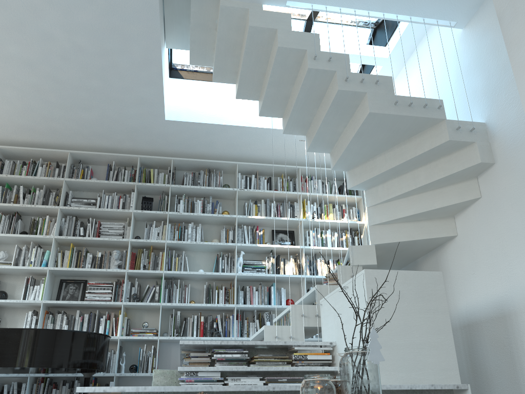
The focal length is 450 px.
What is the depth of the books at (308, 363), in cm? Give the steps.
Edge pixels: (291, 363), (331, 363)
True size ≈ 28.8 cm
Size in pixels = 331 − 291 = 40 px
Depth = focal length × true size / size in pixels = 450 × 28.8 / 40 = 324.0 cm
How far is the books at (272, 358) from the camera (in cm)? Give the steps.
Edge pixels: (250, 357), (289, 357)
True size ≈ 27.4 cm
Size in pixels = 289 − 250 = 39 px
Depth = focal length × true size / size in pixels = 450 × 27.4 / 39 = 316.2 cm
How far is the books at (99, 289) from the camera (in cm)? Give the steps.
Edge pixels: (88, 288), (112, 289)
True size ≈ 28.0 cm
Size in pixels = √((112 − 88)² + (289 − 288)²) = 24 px
Depth = focal length × true size / size in pixels = 450 × 28.0 / 24 = 525.0 cm
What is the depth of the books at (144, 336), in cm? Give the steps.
Edge pixels: (131, 335), (157, 336)
True size ≈ 29.8 cm
Size in pixels = √((157 − 131)² + (336 − 335)²) = 26 px
Depth = focal length × true size / size in pixels = 450 × 29.8 / 26 = 515.8 cm
